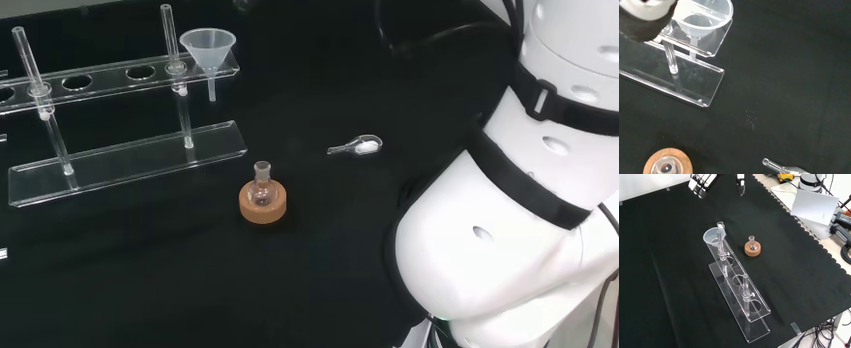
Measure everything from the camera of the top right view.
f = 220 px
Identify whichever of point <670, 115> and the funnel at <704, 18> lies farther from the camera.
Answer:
point <670, 115>
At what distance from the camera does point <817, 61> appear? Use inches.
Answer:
21.3 inches
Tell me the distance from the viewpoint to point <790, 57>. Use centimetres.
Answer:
53.4 centimetres
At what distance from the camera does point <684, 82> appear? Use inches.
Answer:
18.4 inches
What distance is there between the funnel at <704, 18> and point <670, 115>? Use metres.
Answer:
0.212 metres
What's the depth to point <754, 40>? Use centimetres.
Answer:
54.3 centimetres
